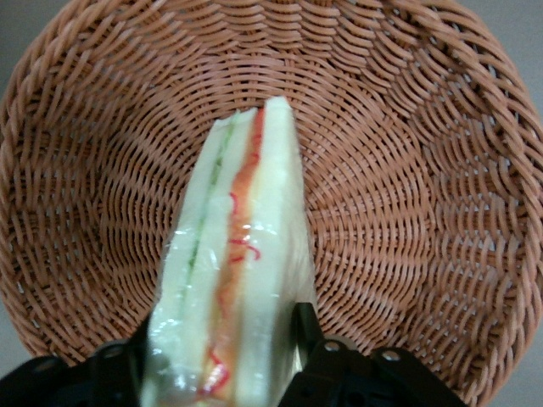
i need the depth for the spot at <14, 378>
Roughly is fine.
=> Its depth is about 4 inches.
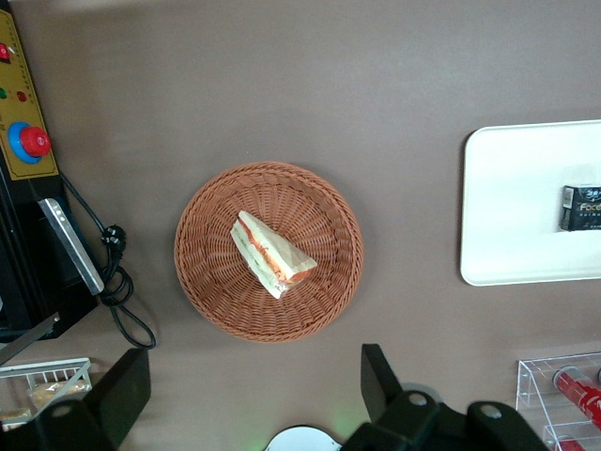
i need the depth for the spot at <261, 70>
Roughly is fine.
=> Its depth is about 22 inches.
